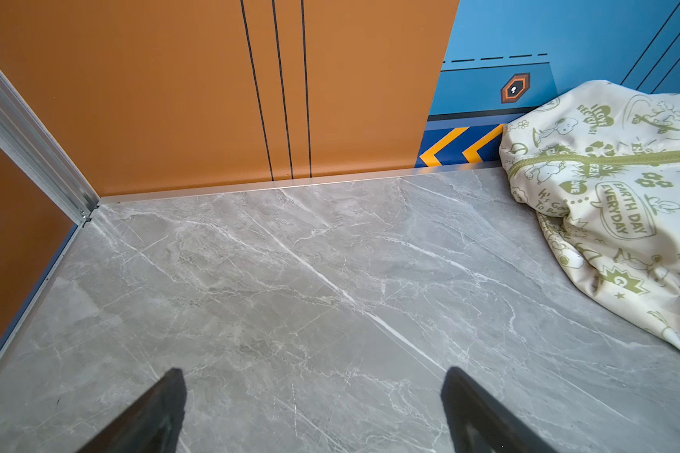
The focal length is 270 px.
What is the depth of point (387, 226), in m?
0.395
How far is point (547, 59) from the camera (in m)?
0.401
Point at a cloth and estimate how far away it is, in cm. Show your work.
Pixel: (602, 156)
Opposite edges: (601, 80), (601, 304)
Size in pixels = 304 - 80 = 224 px
Actual size: about 30.7 cm
Distance from the camera = focal length * actual size / size in pixels = 270 * 30.7 / 224 = 37.0 cm
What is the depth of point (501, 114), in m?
0.457
